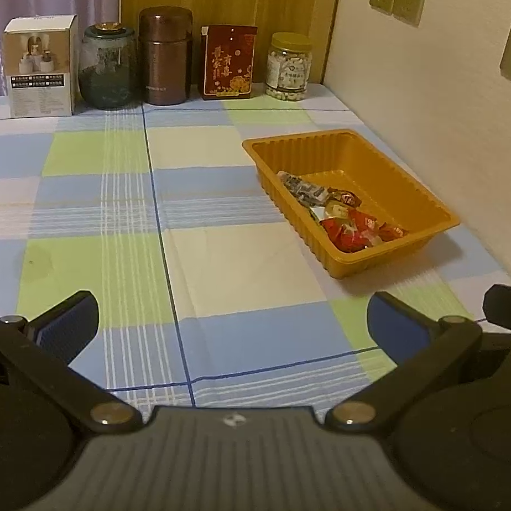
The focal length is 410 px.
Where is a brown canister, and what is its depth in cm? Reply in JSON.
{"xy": [166, 27], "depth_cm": 76.3}
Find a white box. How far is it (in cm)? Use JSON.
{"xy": [40, 47], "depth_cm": 67.9}
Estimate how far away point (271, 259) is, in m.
0.51
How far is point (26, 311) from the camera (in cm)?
40.0
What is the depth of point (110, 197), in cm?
58.4
